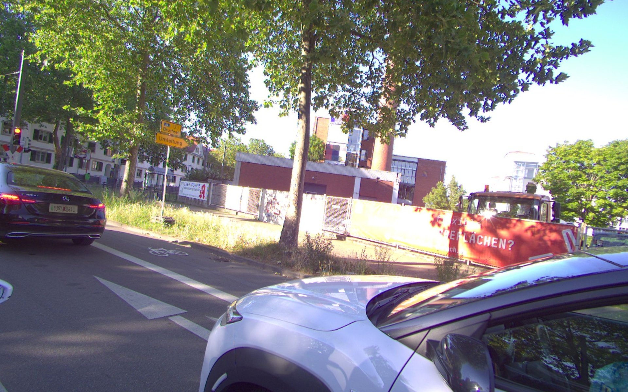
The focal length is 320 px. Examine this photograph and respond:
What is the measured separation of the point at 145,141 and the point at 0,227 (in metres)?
11.6

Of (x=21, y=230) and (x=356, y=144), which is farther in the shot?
(x=356, y=144)

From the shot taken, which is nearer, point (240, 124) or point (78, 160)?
point (240, 124)

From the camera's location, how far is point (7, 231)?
5.04 m

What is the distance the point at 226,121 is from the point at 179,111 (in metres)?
2.78

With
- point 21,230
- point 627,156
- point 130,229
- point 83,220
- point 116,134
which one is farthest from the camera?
point 627,156

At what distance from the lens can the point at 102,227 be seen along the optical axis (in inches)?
243

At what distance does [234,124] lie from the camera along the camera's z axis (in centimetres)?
1981

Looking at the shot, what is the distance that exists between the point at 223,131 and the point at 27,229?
54.9 feet

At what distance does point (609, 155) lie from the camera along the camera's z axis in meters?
23.4

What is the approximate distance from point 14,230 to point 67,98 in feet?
101

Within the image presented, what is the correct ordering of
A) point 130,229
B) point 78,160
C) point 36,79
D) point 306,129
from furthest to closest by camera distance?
point 78,160 > point 36,79 > point 130,229 > point 306,129

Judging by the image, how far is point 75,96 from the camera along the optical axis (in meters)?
31.5

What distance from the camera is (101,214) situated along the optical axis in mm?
6102

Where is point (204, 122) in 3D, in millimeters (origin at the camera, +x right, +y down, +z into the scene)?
(-7136, -5117, 20752)

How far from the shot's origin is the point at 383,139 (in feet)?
34.0

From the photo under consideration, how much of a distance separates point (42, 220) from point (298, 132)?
17.5ft

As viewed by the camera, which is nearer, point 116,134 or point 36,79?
point 116,134

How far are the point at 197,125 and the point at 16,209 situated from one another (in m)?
15.4

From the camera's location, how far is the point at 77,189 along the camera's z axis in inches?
249

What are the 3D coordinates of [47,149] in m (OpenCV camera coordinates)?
(-40.15, -7.99, 48.36)

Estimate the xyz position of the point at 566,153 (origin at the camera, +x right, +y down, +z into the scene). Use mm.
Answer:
(19324, -3797, 24894)

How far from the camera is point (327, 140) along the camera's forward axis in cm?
5439
